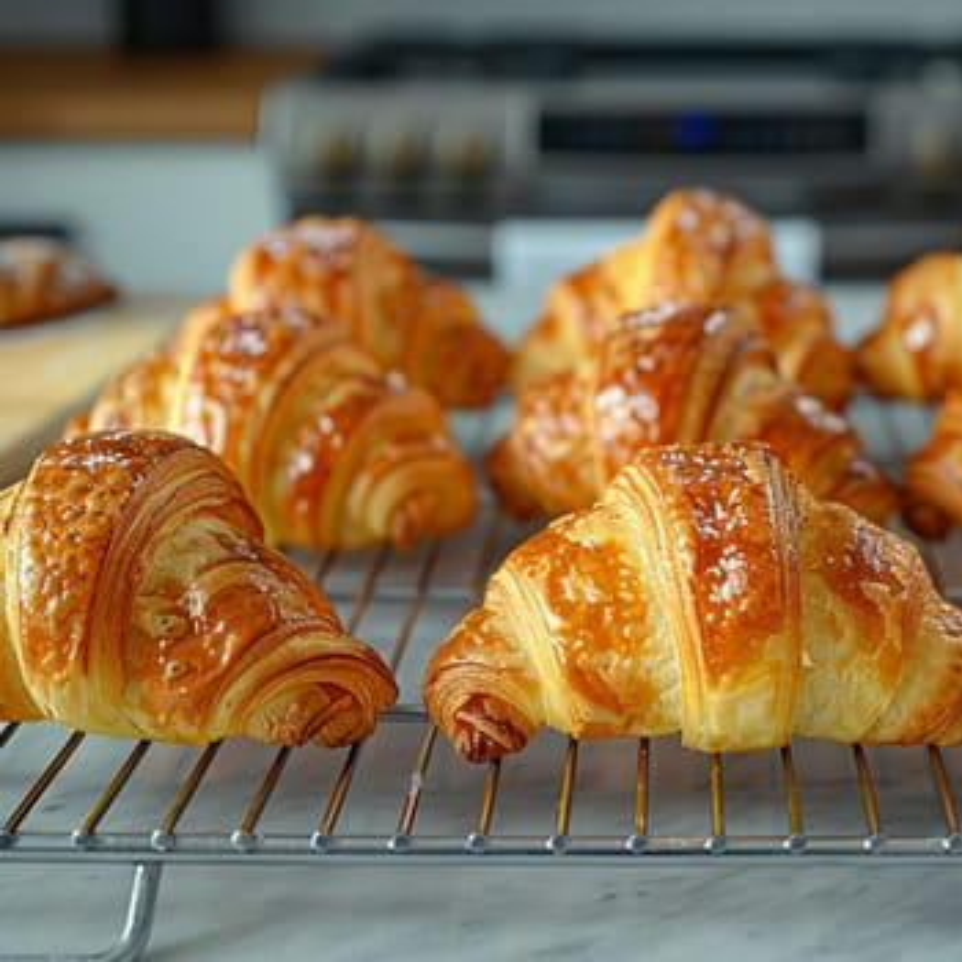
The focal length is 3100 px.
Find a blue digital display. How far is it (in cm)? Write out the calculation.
Pixel: (702, 133)
Edge pixels: (542, 133), (864, 133)
Size in the image = 864 − 542 = 322 px
Physical size ≈ 28.0 cm
Depth = focal length × physical size / size in the image = 3100 × 28.0 / 322 = 269.6 cm
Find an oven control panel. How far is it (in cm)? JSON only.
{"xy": [691, 133], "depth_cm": 270.5}
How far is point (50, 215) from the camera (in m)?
2.761
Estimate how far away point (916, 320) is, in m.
1.936
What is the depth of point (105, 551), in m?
1.459
